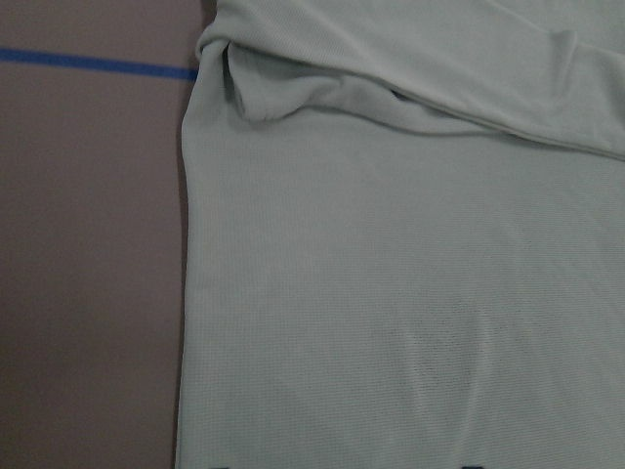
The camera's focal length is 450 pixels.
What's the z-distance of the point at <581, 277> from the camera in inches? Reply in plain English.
Close to 14.9in.

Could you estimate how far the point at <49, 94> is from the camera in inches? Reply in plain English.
11.2in, roughly.

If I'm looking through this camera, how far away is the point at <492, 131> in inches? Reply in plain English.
The depth is 15.4in.

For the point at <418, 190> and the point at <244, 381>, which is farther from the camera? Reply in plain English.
The point at <418, 190> sits farther back.

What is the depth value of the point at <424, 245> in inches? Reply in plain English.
Estimated at 13.4in.

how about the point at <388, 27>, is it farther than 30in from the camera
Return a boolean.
false

